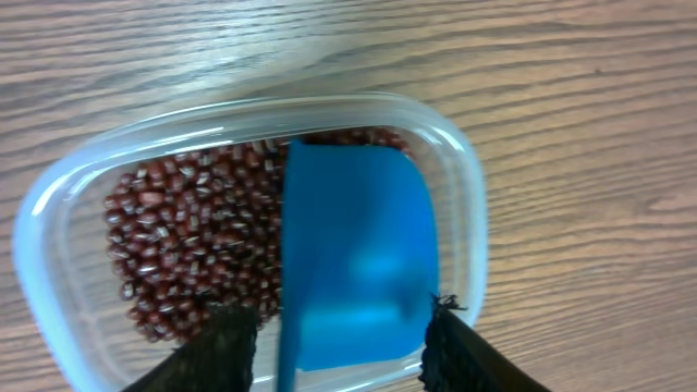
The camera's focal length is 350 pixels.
What's the z-distance of the spot at pixel (579, 125) from the camera?
Answer: ~8.4 in.
how far is the spot at pixel (579, 125) from the spot at pixel (562, 107) in real life
Answer: ~0.7 in.
When you look at this photo, can you tell me which of the two, the spot at pixel (481, 364) or the spot at pixel (562, 107), is positioned farther away from the camera that took it?
Answer: The spot at pixel (562, 107).
What's the depth of the spot at pixel (258, 316) in this frame?
Answer: ~6.8 in.
Range to the spot at pixel (692, 198)?
Answer: ~9.6 in.
What is the distance between the camera and the spot at pixel (369, 121)?
Answer: ~4.7 in.
